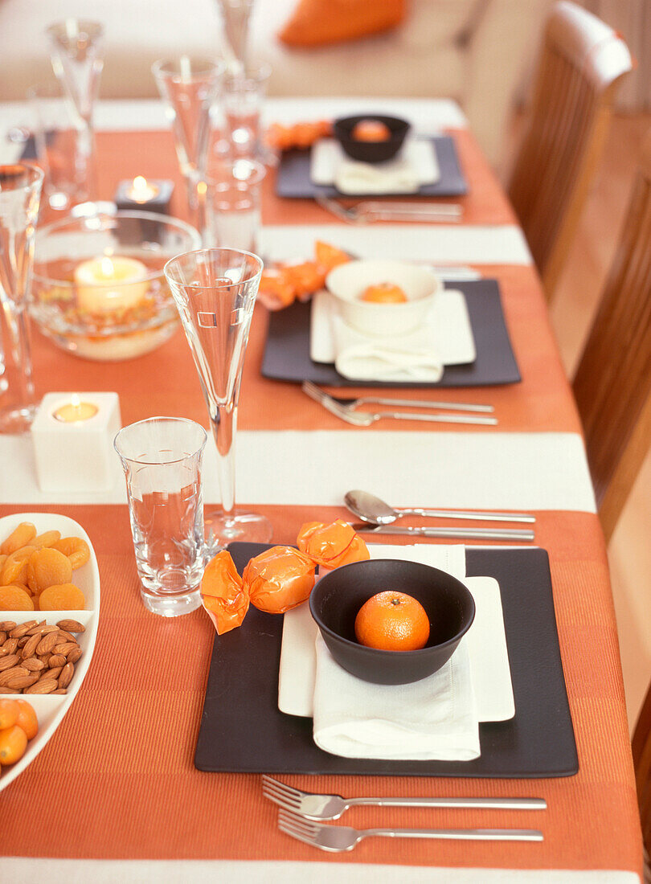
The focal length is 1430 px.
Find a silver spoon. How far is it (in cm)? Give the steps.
Location: (389, 513)
Opposite edges: (346, 506), (534, 521)
Size in pixels = sqrt((534 - 346)^2 + (521 - 506)^2) = 189 px
Real size: about 17.6 cm
Distance from the camera = focal length * real size / size in pixels = 1430 * 17.6 / 189 = 133.2 cm
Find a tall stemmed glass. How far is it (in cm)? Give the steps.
Location: (220, 362)
Opposite edges: (210, 248), (236, 538)
Size in pixels = sqrt((236 - 210)^2 + (538 - 248)^2) = 291 px
Real size: about 24.4 cm
Distance from the camera = focal length * real size / size in pixels = 1430 * 24.4 / 291 = 119.9 cm
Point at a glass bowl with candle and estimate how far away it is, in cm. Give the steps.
Location: (107, 282)
Opposite edges: (49, 337), (178, 220)
Size in pixels = sqrt((178 - 49)^2 + (337 - 220)^2) = 174 px
Real size: about 19.9 cm
Distance from the camera = focal length * real size / size in pixels = 1430 * 19.9 / 174 = 163.5 cm
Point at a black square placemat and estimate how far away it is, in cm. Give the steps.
Location: (290, 737)
Opposite edges: (202, 714), (561, 671)
Size in pixels = sqrt((561 - 202)^2 + (714 - 671)^2) = 362 px
Real size: about 27.9 cm
Distance from the camera = focal length * real size / size in pixels = 1430 * 27.9 / 362 = 110.2 cm
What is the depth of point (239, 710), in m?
1.102
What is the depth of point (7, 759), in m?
1.024
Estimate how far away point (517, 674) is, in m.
1.133
